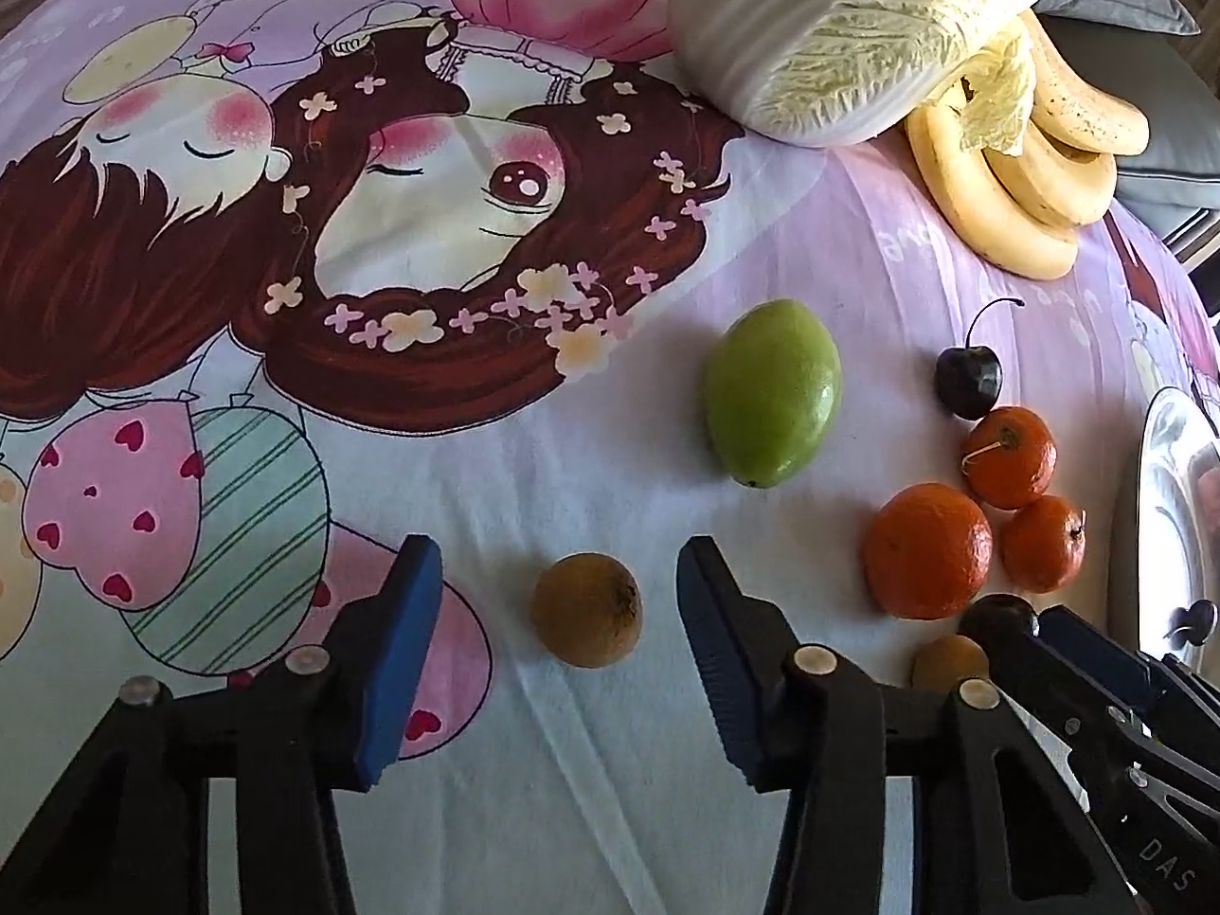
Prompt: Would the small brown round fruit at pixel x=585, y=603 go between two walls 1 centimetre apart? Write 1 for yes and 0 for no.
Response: 0

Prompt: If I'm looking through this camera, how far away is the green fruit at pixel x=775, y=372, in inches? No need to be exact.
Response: The green fruit at pixel x=775, y=372 is at a depth of 6 inches.

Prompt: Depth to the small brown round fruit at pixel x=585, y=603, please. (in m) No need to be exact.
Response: Measured from the camera, the small brown round fruit at pixel x=585, y=603 is 0.12 metres away.

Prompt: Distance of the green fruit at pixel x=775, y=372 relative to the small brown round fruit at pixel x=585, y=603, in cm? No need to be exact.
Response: The Euclidean distance from the small brown round fruit at pixel x=585, y=603 to the green fruit at pixel x=775, y=372 measures 7 centimetres.

